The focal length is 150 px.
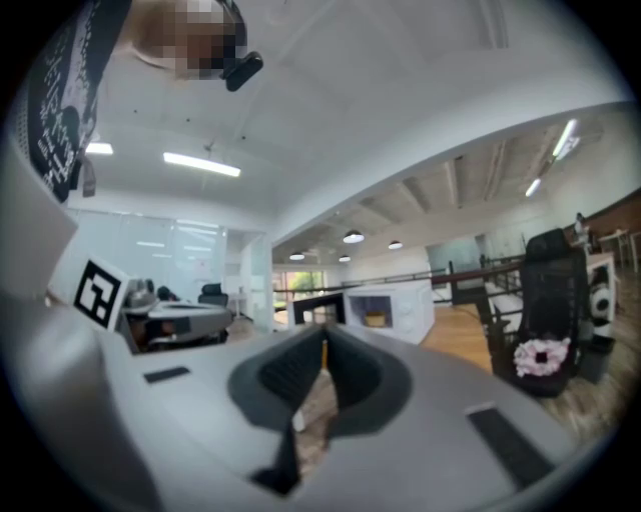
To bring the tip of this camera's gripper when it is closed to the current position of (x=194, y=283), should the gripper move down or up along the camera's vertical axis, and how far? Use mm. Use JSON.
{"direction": "down", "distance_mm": 569}

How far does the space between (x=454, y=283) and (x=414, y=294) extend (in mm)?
934

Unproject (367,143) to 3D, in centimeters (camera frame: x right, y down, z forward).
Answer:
(56.9, -143.7, 172.5)

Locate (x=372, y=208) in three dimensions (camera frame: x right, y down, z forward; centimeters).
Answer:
(157.1, -140.2, 475.1)

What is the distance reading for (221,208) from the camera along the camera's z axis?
2907 mm

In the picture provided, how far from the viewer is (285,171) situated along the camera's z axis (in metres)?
3.16

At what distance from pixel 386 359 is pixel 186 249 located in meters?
3.55

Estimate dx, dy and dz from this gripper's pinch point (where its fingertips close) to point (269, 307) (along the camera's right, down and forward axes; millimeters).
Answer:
(-1243, 1250, 3117)

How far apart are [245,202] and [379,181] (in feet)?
10.07

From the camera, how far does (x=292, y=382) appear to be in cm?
6.9

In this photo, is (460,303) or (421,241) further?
(421,241)

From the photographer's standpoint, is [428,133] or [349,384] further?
[428,133]

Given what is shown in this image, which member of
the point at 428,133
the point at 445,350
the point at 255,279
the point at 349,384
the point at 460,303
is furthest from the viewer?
the point at 255,279

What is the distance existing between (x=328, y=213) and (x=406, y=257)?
4123 millimetres

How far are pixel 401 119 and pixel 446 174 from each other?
2.96 meters

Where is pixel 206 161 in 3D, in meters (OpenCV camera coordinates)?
(-1.713, -1.305, 1.671)

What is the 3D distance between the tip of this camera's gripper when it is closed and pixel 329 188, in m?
2.36

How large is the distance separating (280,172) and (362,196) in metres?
2.30

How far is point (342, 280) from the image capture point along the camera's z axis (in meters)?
6.32

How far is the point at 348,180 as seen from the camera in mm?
1955

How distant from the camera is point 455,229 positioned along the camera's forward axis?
13.457ft

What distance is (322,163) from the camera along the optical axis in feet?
7.87

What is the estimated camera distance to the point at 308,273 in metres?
6.26

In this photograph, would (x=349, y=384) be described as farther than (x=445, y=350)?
No

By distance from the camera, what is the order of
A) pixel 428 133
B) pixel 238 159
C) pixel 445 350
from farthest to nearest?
pixel 238 159
pixel 428 133
pixel 445 350

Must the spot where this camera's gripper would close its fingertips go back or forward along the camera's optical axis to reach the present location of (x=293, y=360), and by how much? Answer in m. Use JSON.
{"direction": "back", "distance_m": 0.033}

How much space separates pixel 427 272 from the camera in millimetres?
4576
